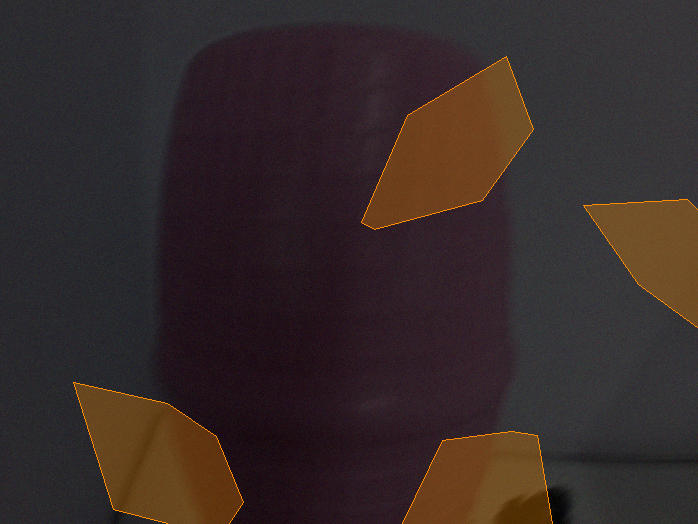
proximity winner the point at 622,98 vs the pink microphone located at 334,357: The pink microphone located at 334,357.
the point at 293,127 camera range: 54 mm.
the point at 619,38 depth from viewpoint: 406 mm.
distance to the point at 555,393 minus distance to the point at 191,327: 544 mm.
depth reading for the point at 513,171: 476 mm.
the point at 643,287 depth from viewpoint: 529 mm.
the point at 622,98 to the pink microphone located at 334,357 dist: 473 mm.
